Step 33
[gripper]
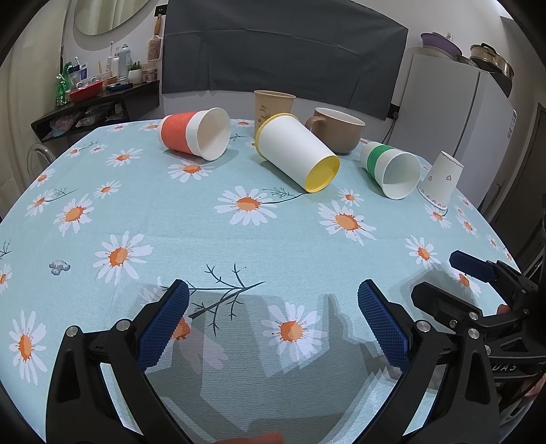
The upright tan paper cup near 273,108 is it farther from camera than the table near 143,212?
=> yep
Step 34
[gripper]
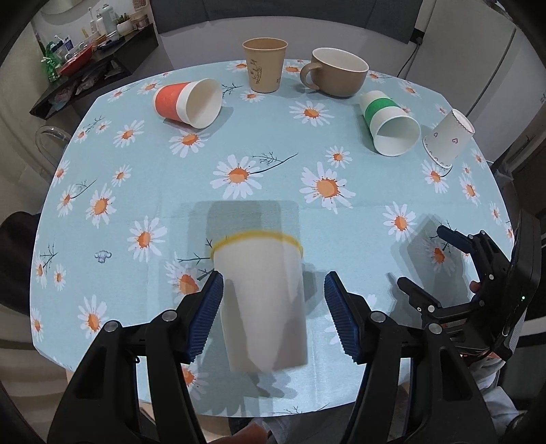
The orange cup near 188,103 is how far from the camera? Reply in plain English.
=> 21.3 cm from the camera.
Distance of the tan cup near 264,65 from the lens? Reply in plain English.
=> Somewhere near 24.8 cm.
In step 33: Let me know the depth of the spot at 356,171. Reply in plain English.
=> Approximately 31.9 cm.
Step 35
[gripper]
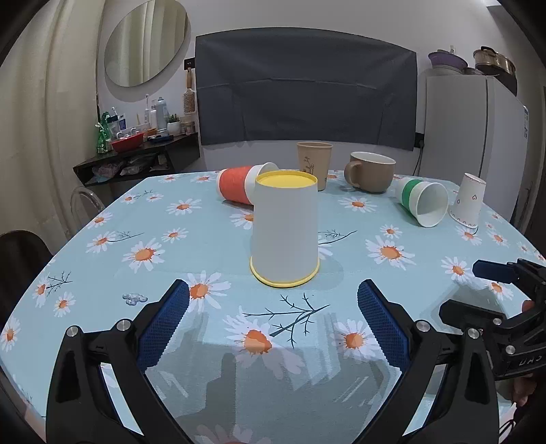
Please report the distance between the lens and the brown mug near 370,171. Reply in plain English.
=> It's roughly 35.6 cm from the lens.
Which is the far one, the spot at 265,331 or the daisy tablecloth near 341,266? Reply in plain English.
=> That would be the daisy tablecloth near 341,266.
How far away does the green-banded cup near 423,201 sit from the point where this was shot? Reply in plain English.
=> Roughly 31.2 cm.
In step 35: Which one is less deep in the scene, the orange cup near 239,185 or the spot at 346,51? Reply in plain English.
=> Going with the orange cup near 239,185.
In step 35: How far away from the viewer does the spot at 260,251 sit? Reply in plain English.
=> Maybe 18.4 cm.
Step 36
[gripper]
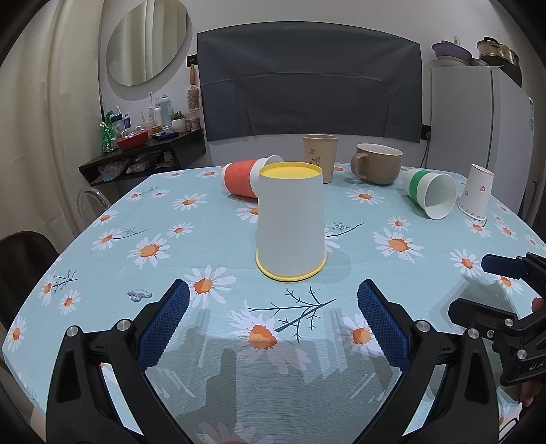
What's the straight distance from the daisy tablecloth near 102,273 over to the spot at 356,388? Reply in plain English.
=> They're about 27.7 cm apart.
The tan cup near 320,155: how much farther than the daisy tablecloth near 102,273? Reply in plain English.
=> The gap is 16.4 cm.
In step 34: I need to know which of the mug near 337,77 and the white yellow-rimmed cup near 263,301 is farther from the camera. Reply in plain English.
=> The mug is more distant.
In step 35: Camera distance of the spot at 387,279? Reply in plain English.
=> Roughly 18.7 cm from the viewpoint.
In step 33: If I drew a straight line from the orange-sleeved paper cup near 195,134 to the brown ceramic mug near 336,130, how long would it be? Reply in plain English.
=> Straight line: 22.8 cm.
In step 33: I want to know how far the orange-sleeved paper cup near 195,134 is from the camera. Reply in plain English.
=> Looks like 21.8 cm.
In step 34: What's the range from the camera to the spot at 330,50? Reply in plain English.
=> Depth: 27.2 cm.
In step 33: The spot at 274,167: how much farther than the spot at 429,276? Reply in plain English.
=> The gap is 10.7 cm.
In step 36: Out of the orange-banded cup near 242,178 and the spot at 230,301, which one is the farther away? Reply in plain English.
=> The orange-banded cup near 242,178 is the farther one.
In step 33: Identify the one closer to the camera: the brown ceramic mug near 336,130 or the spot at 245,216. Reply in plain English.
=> The spot at 245,216.
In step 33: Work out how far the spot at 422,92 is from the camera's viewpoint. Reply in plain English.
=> Estimated at 68.7 cm.
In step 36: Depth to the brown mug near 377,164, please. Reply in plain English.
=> 34.3 cm, roughly.
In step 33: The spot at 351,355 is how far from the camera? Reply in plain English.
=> Approximately 10.9 cm.
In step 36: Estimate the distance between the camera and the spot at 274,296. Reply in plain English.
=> It's 16.9 cm away.
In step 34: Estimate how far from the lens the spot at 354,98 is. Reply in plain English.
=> It's about 31.1 cm away.
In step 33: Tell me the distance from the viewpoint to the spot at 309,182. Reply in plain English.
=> Depth: 22.4 cm.
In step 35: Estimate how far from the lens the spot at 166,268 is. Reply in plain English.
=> Roughly 20.3 cm.
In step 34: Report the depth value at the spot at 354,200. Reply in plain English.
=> It's about 23.1 cm away.
